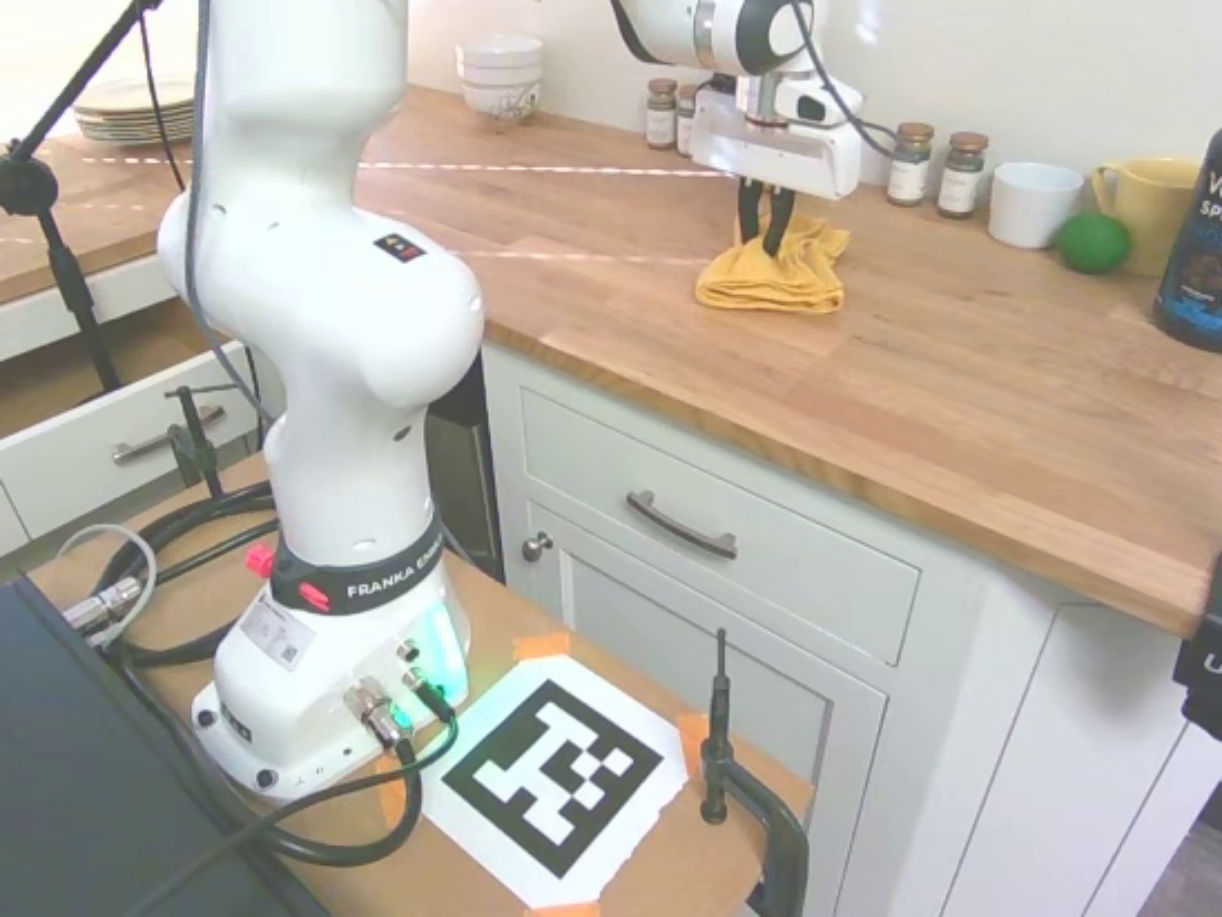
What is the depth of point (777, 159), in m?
0.942
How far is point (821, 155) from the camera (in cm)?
90.8
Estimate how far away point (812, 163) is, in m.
0.916
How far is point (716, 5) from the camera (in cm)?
78.9
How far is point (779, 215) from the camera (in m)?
0.980
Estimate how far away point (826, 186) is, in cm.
91.5
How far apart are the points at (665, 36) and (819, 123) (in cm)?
17.8
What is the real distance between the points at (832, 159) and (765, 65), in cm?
13.5
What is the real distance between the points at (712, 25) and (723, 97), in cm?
18.0
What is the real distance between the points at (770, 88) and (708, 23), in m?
0.120
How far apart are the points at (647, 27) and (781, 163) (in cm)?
20.8
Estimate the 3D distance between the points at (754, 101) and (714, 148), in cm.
9.6
